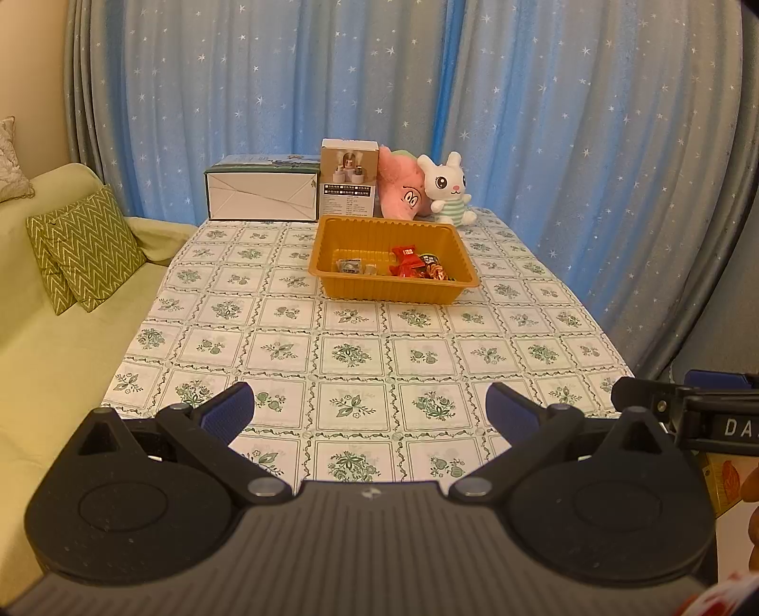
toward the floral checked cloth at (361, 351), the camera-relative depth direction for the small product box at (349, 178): closer
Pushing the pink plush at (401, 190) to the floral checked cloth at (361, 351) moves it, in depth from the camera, closer
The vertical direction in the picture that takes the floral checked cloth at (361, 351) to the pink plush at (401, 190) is up.
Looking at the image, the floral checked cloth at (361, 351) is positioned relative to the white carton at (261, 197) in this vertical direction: down.
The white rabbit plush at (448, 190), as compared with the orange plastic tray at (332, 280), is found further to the right in the image.
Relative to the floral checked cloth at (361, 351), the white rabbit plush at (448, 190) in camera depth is farther.
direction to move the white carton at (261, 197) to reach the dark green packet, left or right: right
